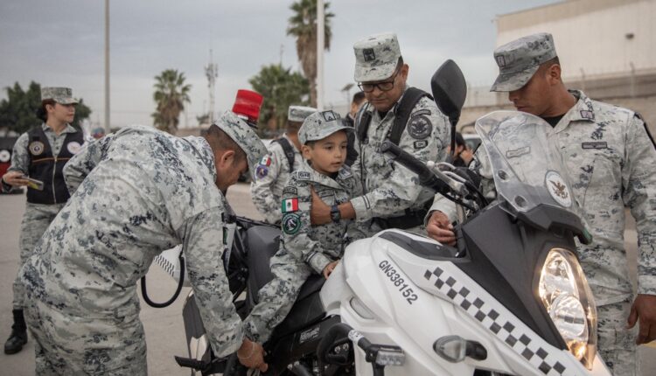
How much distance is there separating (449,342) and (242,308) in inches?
68.2

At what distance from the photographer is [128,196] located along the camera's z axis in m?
2.00

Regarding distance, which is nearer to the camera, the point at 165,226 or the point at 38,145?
the point at 165,226

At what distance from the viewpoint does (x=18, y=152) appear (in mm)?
4574

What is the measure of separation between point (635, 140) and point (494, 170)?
3.40 ft

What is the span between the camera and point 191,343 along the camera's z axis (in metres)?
2.95

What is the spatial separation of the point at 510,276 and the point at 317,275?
4.21 ft

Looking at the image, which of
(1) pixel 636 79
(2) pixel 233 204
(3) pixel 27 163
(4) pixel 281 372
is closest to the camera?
(4) pixel 281 372

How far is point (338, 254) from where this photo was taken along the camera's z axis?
2.78 metres

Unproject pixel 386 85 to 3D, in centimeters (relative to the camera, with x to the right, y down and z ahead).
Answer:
(31, -55, 282)

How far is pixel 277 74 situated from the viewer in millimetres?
34531

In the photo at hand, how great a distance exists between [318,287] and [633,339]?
1.40 metres

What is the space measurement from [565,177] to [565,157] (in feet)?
2.33

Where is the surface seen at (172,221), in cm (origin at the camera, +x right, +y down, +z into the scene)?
(-59, 13, 201)

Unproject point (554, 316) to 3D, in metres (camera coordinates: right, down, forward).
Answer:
(0.63, 0.36, 1.46)

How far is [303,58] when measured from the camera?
29547mm

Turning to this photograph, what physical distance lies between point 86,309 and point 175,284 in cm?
438

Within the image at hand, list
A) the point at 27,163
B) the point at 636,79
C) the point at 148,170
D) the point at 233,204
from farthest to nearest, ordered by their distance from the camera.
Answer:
the point at 636,79 → the point at 233,204 → the point at 27,163 → the point at 148,170

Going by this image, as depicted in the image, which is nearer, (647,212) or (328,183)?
(647,212)

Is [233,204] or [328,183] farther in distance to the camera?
[233,204]

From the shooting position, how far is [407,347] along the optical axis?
5.32 feet

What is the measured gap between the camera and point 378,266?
184 cm

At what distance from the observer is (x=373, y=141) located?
3008 mm
